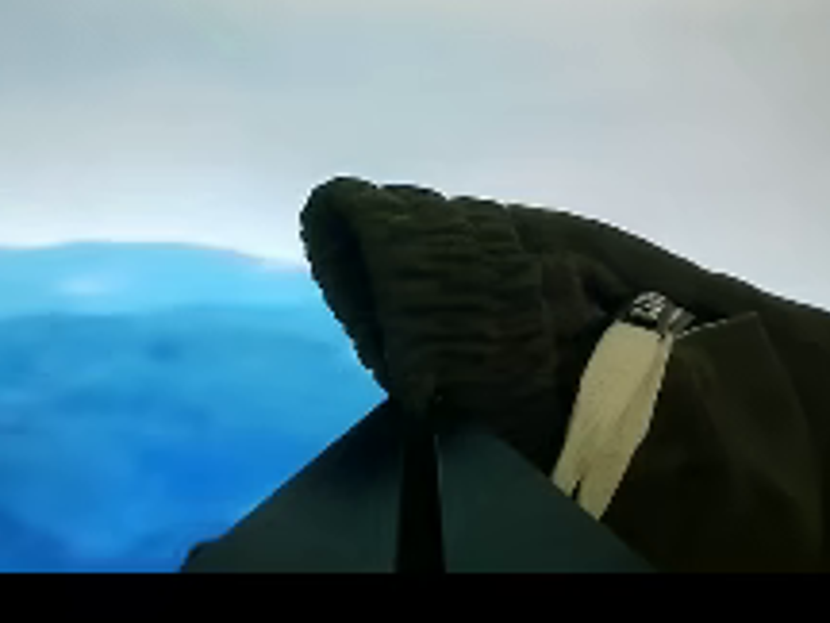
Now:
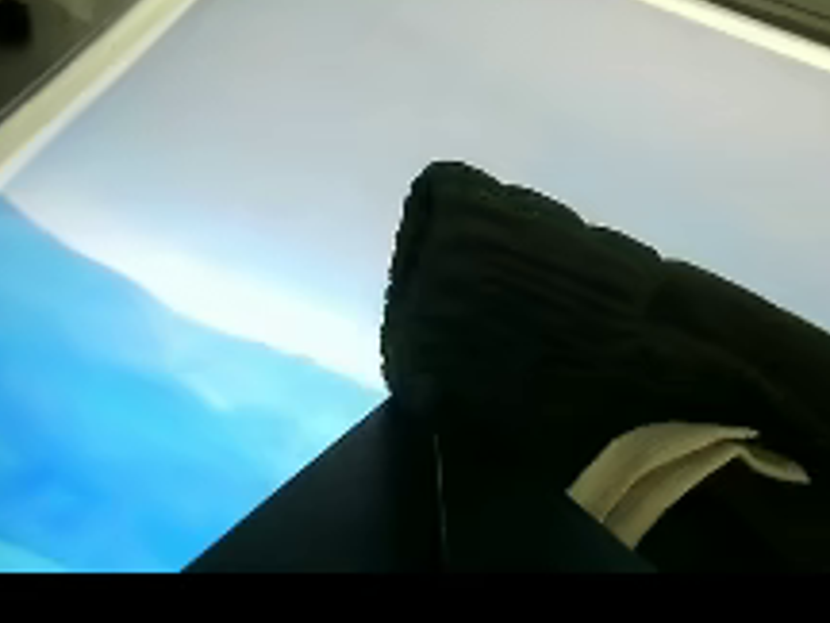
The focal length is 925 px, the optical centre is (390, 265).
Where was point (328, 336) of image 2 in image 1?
[32, 216]
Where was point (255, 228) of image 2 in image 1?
out of view
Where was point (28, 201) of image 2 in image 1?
out of view
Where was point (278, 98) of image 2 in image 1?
out of view
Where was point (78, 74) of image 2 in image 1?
out of view
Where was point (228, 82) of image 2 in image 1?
out of view
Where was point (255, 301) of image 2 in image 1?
out of view
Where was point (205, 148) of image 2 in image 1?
out of view
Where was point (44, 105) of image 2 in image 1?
out of view
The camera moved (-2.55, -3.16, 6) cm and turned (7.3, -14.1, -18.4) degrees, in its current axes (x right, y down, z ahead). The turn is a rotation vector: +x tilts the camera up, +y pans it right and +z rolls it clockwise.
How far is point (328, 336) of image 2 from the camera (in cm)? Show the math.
Match in image 1: (32, 216)
Lens distortion: small
With the camera's turn undone = (32, 216) rotated by (-7.3, 14.1, 18.4) degrees = (286, 263)
Parallax in y = 263 - 336 = -73 px
Pixels from centre = 263 - 265 = -2 px
Depth = (focal length * move down - pixels from centre * move ahead) / parallax = (925 * (-3.16) - (-2) * 6) / (-73) = (-2923 - (-12)) / (-73) = -2911 / (-73) = 39.9 cm
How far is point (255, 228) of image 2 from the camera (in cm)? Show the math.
Match in image 1: out of view, so can't triangulate
Depth: about 44.5 cm
